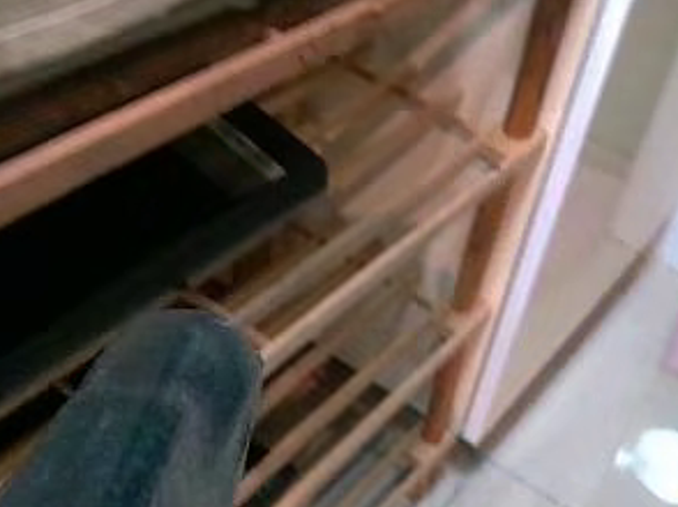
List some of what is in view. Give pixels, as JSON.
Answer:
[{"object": "black tray", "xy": [86, 261]}]

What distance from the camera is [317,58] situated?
384 millimetres

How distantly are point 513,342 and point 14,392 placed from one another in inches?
20.75

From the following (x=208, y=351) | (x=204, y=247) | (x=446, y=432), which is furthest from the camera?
(x=446, y=432)

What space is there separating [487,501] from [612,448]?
0.174 meters

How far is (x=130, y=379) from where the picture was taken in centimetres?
7.9

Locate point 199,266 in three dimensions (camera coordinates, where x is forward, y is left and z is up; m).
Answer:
(0.516, 0.075, -0.007)

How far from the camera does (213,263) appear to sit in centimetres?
52.5

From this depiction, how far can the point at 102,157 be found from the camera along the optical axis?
0.314 meters

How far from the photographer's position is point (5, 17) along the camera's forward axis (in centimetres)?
27.5

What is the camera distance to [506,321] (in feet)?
2.740

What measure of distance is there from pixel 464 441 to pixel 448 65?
1.519 feet

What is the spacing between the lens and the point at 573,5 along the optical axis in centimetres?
62.8

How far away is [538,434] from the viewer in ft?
3.396

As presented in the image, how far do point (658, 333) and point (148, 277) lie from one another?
2.839ft

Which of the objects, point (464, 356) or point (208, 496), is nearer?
point (208, 496)

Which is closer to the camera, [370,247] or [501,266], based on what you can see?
[370,247]

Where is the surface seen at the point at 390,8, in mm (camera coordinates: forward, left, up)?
(413, -24, 109)
